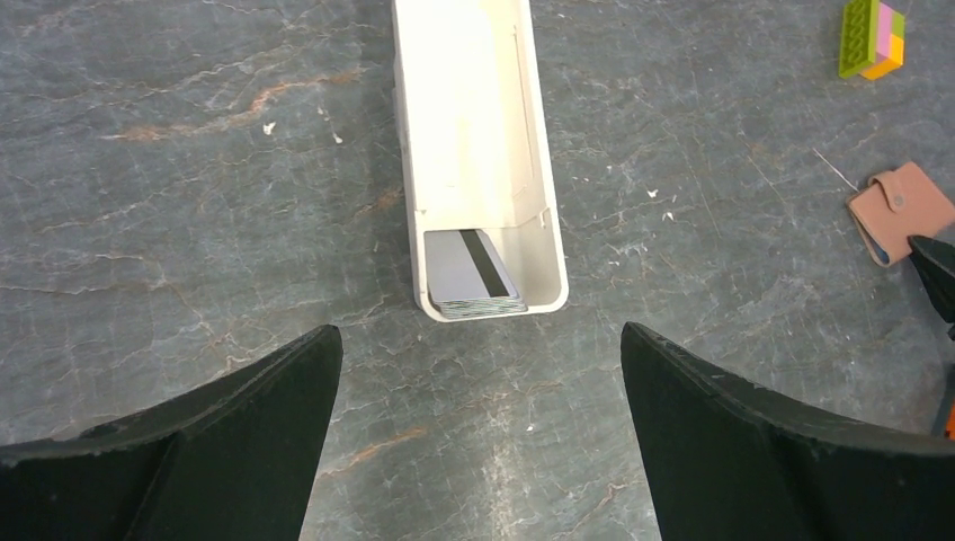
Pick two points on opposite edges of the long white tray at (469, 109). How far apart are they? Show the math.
Actual size ~ 9.8 cm
Edges: (403, 163), (547, 148)
Apparent size = sqrt((547 - 403)**2 + (163 - 148)**2) = 145 px
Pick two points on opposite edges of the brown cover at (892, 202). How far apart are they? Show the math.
Actual size ~ 7.2 cm
Edges: (873, 176), (914, 233)
Apparent size = sqrt((914 - 873)**2 + (233 - 176)**2) = 70 px
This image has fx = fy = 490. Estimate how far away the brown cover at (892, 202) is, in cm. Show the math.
Distance from the camera = focal length * actual size / apparent size = 490 * 7.2 / 70 = 50.4 cm
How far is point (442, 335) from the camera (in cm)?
35.6
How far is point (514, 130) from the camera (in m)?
0.38
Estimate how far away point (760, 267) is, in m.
0.45
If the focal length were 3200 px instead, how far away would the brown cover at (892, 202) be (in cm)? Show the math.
Distance from the camera = focal length * actual size / apparent size = 3200 * 7.2 / 70 = 329.1 cm
